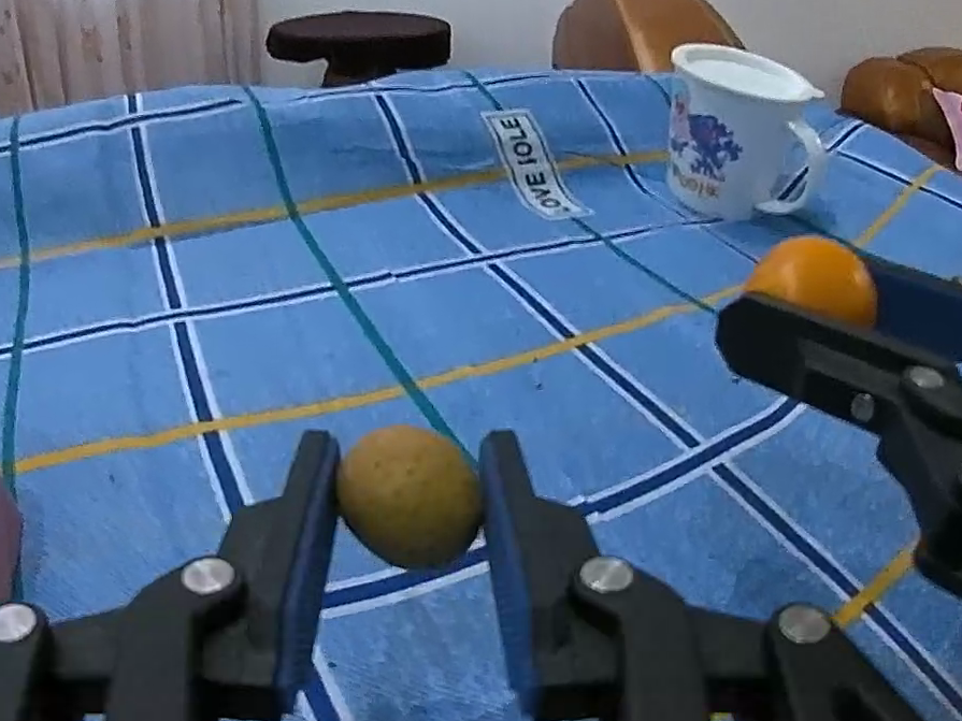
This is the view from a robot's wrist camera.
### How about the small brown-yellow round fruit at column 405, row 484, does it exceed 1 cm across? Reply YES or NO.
YES.

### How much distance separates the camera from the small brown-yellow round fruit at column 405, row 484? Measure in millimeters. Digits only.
104

